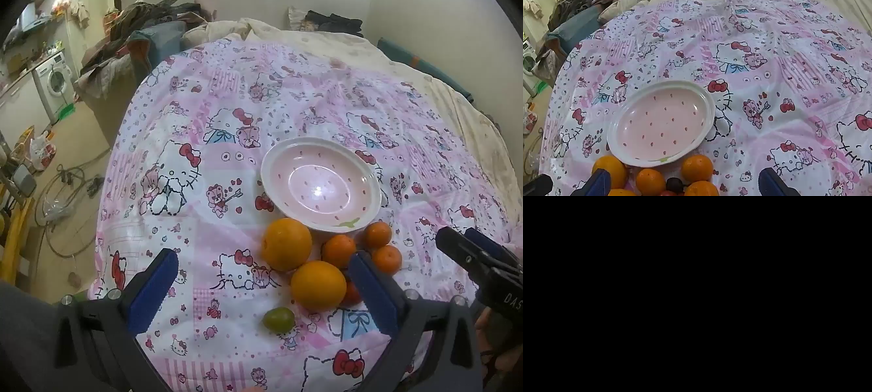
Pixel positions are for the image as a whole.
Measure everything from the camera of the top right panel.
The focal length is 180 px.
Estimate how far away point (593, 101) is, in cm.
40.6
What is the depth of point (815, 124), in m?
0.234
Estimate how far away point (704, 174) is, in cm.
22.1
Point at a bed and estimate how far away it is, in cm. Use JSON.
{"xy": [793, 77], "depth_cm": 29.6}
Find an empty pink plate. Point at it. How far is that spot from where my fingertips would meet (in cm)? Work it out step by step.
Where the fingertips would meet: pixel (686, 168), depth: about 12.9 cm
Empty pink plate: pixel (660, 123), depth: about 33.4 cm
Forward = object depth - fingertip depth = 33.4 - 12.9 = 20.5 cm
Right of the fingertips: about -4.7 cm
Down from the fingertips: about -3.0 cm
Distance = sqrt(forward^2 + right^2 + down^2) = sqrt(20.5^2 + (-4.7)^2 + (-3.0)^2) = 21.2 cm
